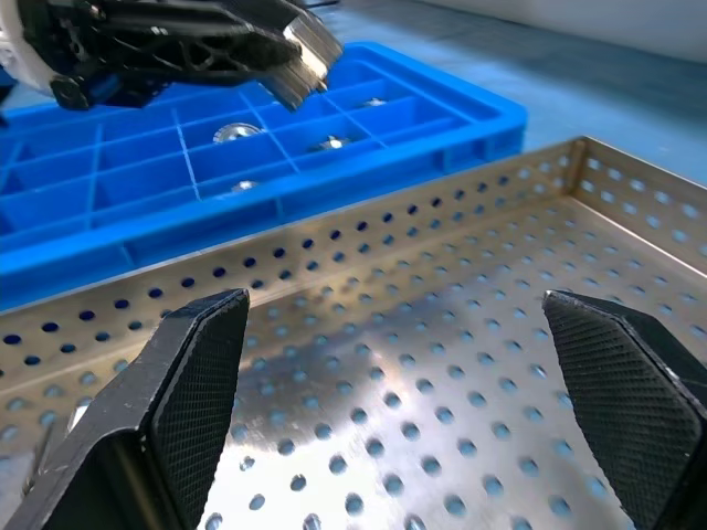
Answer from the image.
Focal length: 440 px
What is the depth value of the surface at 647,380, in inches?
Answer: 2.7 inches.
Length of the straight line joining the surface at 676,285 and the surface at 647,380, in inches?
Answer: 7.0 inches.
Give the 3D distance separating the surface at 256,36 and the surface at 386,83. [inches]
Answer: 9.0 inches.
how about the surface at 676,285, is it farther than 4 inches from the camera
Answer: Yes.
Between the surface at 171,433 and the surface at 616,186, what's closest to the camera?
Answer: The surface at 171,433.
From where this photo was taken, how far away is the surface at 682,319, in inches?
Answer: 7.5 inches.
